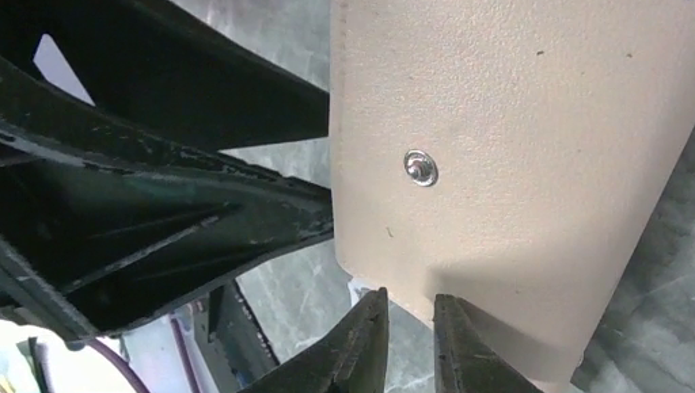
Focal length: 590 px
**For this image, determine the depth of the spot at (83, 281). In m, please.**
0.162 metres.

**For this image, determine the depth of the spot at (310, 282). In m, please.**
0.289 metres.

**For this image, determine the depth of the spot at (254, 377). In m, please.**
0.393 metres.

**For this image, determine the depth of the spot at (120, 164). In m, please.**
0.143 metres.

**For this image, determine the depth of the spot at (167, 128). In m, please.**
0.210 metres.

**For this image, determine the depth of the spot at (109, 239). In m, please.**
0.167 metres.

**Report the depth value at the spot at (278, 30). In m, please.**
0.269 metres.

